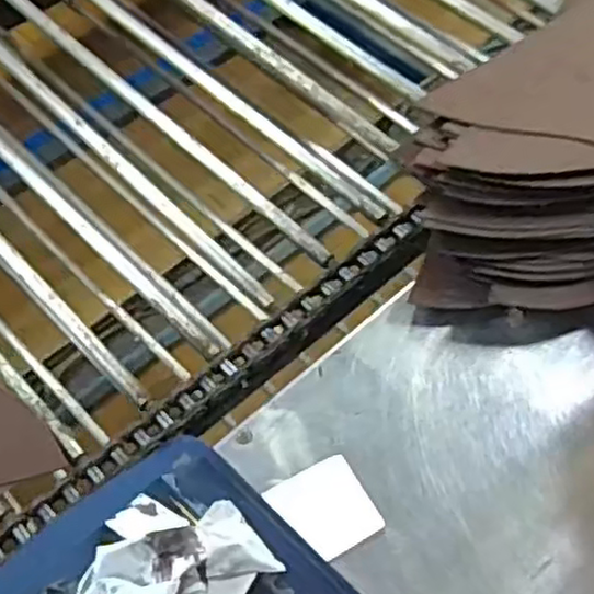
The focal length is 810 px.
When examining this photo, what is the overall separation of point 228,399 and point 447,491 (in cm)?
15.3

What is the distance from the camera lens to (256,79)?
707 mm

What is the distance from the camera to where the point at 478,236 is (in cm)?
54.5

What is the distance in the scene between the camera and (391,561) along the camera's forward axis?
463mm

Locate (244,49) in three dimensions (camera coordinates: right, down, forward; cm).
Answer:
(-4.8, -21.2, 71.7)

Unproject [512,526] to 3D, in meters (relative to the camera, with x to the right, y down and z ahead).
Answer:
(0.123, 0.134, 0.475)

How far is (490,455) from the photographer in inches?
19.73

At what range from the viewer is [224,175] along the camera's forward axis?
630 millimetres

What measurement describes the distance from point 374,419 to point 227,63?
363 millimetres

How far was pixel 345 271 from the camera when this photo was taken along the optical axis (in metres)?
0.596

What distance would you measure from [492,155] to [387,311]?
12.2 centimetres

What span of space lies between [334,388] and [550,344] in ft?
0.473

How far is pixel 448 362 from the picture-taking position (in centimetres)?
53.8

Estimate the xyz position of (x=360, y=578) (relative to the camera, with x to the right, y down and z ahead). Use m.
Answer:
(0.035, 0.161, 0.456)

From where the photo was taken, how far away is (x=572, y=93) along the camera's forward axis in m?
0.574

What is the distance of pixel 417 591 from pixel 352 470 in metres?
0.078

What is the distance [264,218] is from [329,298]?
0.084 m

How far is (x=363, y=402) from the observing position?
1.698ft
